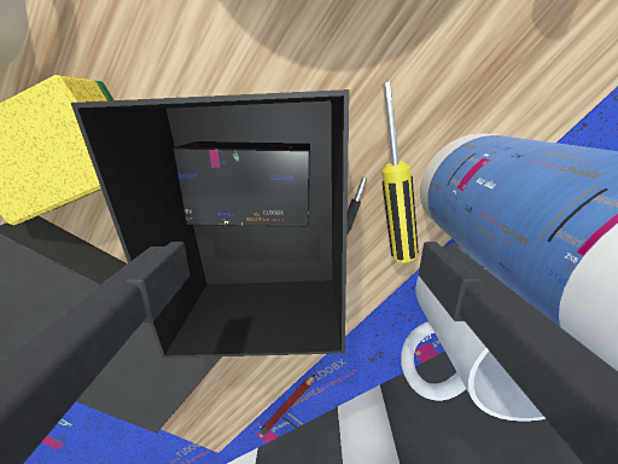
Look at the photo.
Q: Is the robot's tool lined up with the box at pixel (244, 183), allowing 2 centimeters of error? Answer yes or no.
A: no
Q: Is the robot's tool lined up with the bin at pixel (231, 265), allowing 4 centimeters of error? Answer yes or no.
A: no
Q: Is the robot's tool lined up with the plug, allowing 2 centimeters of error? Answer yes or no.
A: no
Q: Is the robot's tool lined up with the screwdriver, allowing 3 centimeters of error? Answer yes or no.
A: no
Q: Say whether the pencil is less than 20 centimeters from the pincer tips. Answer yes or no.
A: no
Q: If the gripper moves 3.9 centimeters in the direction it points, is it still short of the sponge at pixel (45, 148), or not? Answer yes or no.
A: yes
